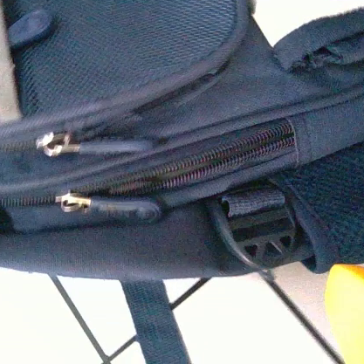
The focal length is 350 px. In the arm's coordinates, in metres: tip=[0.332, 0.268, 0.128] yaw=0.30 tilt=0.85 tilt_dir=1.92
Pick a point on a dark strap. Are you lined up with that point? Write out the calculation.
Dark strap: at (153, 320)
Where the gripper would land, going straight down: (167, 292)
Offset right in the image ≈ -0.009 m
Offset up in the image ≈ -0.014 m
Image right, in the arm's axes = (cos(yaw), sin(yaw)) = (cos(0.30), sin(0.30)) = (0.955, 0.296)
Image up, in the arm's axes = (-sin(yaw), cos(yaw)) = (-0.296, 0.955)
Move = offset right × image right + offset up × image up = -0.009 × (0.955, 0.296) + (-0.014) × (-0.296, 0.955) = (-0.004, -0.016) m
Target = tip + move = (0.332, 0.268) + (-0.004, -0.016) = (0.328, 0.252) m
Length of the move = √((-0.004)² + (-0.016)²) = 0.016 m
Lined up (within 0.02 m)? 0.016 < 0.02, so yes
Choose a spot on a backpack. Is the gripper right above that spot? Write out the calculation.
Backpack: at (122, 50)
Where the gripper would land, going straight down: (167, 292)
Offset right in the image ≈ -0.012 m
Offset up in the image ≈ 0.093 m
Image right, in the arm's axes = (cos(yaw), sin(yaw)) = (cos(0.30), sin(0.30)) = (0.955, 0.296)
Image up, in the arm's axes = (-sin(yaw), cos(yaw)) = (-0.296, 0.955)
Move = offset right × image right + offset up × image up = -0.012 × (0.955, 0.296) + 0.093 × (-0.296, 0.955) = (-0.039, 0.085) m
Target = tip + move = (0.332, 0.268) + (-0.039, 0.085) = (0.293, 0.353) m
Length of the move = √((-0.039)² + 0.085²) = 0.094 m
Lined up (within 0.02 m)? 0.094 ≥ 0.02, so no
